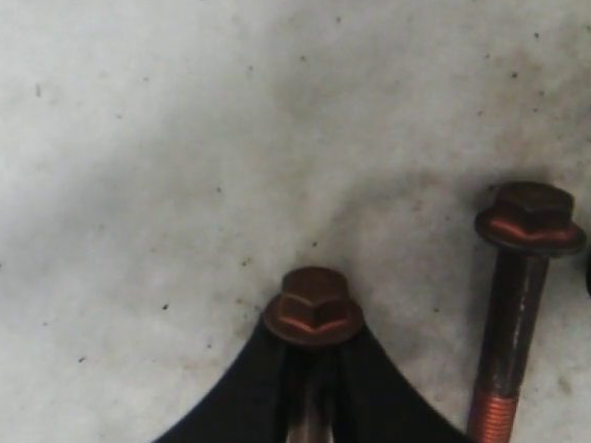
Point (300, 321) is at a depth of 0.100 meters.
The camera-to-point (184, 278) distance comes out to 0.106 meters.
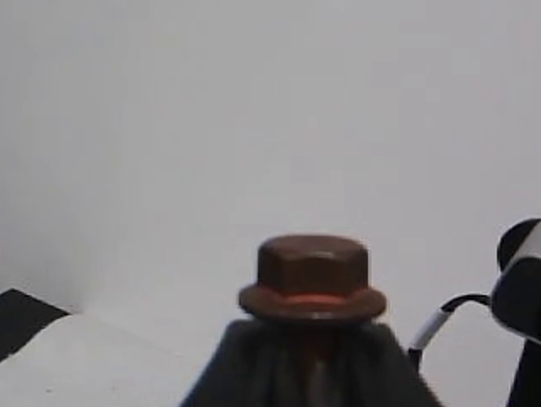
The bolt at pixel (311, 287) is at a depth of 0.113 meters.
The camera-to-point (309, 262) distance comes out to 0.112 meters.
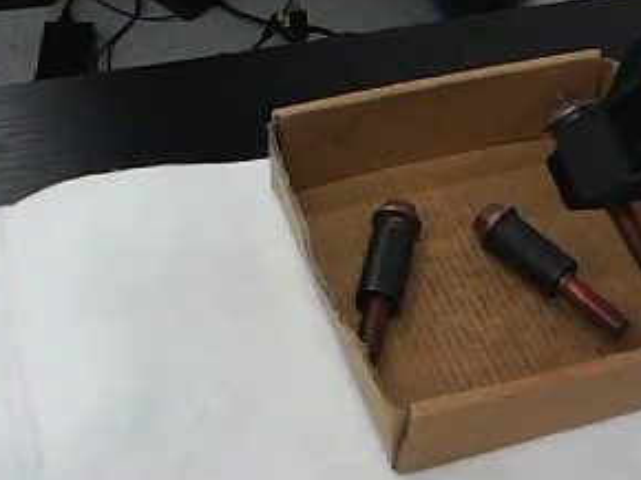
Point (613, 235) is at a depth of 0.451 meters.
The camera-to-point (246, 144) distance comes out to 0.482 meters.
